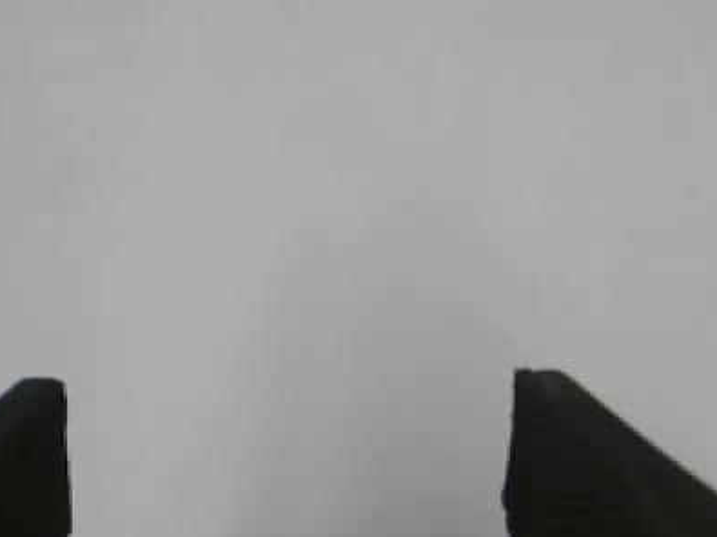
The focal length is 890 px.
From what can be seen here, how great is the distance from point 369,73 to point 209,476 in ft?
0.84

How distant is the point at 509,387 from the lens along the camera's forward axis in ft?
1.33

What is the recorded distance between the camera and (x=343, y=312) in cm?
41.9

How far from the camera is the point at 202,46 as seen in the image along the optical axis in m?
0.51

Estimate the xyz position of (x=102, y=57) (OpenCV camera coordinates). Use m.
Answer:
(-0.145, -0.120, 0.497)

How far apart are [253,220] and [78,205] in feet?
0.29

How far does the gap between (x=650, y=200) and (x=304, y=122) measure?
0.617 feet

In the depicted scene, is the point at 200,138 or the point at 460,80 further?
the point at 460,80

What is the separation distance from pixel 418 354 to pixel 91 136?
0.681 feet

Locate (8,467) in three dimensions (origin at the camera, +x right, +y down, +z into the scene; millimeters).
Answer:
(-37, 21, 93)

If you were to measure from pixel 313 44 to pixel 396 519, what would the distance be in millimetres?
285

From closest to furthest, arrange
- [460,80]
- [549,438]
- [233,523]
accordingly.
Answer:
[549,438]
[233,523]
[460,80]

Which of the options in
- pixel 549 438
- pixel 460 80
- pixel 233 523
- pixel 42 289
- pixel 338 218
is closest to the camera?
pixel 549 438

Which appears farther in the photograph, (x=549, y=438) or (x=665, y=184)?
(x=665, y=184)

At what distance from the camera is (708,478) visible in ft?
1.29

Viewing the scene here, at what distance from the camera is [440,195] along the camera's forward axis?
466mm

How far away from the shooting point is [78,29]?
50.8 centimetres

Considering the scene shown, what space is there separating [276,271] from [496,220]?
0.386 feet

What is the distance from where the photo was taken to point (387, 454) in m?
0.38

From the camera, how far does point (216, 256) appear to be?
0.43 metres

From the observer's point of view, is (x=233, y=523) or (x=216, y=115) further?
(x=216, y=115)

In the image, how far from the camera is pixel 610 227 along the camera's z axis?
0.47 meters

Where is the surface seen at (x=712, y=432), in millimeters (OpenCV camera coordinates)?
(154, 72, 405)
